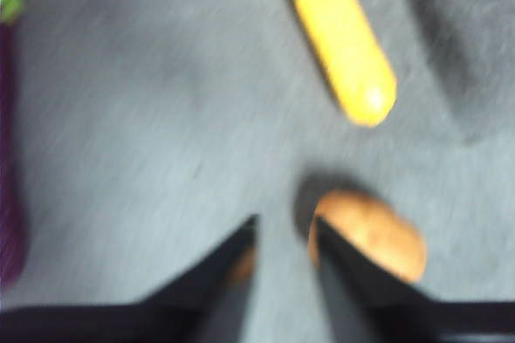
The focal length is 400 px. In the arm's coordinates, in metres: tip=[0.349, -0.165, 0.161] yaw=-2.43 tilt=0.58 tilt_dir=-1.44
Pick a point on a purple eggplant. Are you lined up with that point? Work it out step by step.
Purple eggplant: at (12, 225)
Spot straight below the gripper: (214, 211)
Error right in the image ~ -0.112 m
Error up in the image ~ -0.004 m
Image right, in the arm's axes = (cos(yaw), sin(yaw)) = (cos(-2.43), sin(-2.43)) = (-0.757, -0.653)
Image up, in the arm's axes = (-sin(yaw), cos(yaw)) = (0.653, -0.757)
Move = error right * image right + error up * image up = -0.112 * (-0.757, -0.653) + (-0.004) * (0.653, -0.757) = (0.082, 0.076) m
Target = tip + move = (0.349, -0.165) + (0.082, 0.076) = (0.431, -0.089) m
Distance to move = sqrt(0.082**2 + 0.076**2) = 0.112 m
Lined up (within 0.02 m)? 0.112 >= 0.02, so no
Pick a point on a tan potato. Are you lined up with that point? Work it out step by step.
Tan potato: at (367, 222)
Spot straight below the gripper: (214, 211)
Error right in the image ~ 0.091 m
Error up in the image ~ -0.008 m
Image right, in the arm's axes = (cos(yaw), sin(yaw)) = (cos(-2.43), sin(-2.43)) = (-0.757, -0.653)
Image up, in the arm's axes = (-sin(yaw), cos(yaw)) = (0.653, -0.757)
Move = error right * image right + error up * image up = 0.091 * (-0.757, -0.653) + (-0.008) * (0.653, -0.757) = (-0.074, -0.053) m
Target = tip + move = (0.349, -0.165) + (-0.074, -0.053) = (0.275, -0.218) m
Distance to move = sqrt((-0.074)**2 + (-0.053)**2) = 0.091 m
Lined up (within 0.02 m)? 0.091 >= 0.02, so no
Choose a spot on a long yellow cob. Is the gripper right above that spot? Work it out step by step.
Long yellow cob: at (358, 68)
Spot straight below the gripper: (214, 211)
Error right in the image ~ 0.091 m
Error up in the image ~ 0.097 m
Image right, in the arm's axes = (cos(yaw), sin(yaw)) = (cos(-2.43), sin(-2.43)) = (-0.757, -0.653)
Image up, in the arm's axes = (-sin(yaw), cos(yaw)) = (0.653, -0.757)
Move = error right * image right + error up * image up = 0.091 * (-0.757, -0.653) + 0.097 * (0.653, -0.757) = (-0.006, -0.133) m
Target = tip + move = (0.349, -0.165) + (-0.006, -0.133) = (0.343, -0.298) m
Distance to move = sqrt((-0.006)**2 + (-0.133)**2) = 0.133 m
Lined up (within 0.02 m)? 0.133 >= 0.02, so no
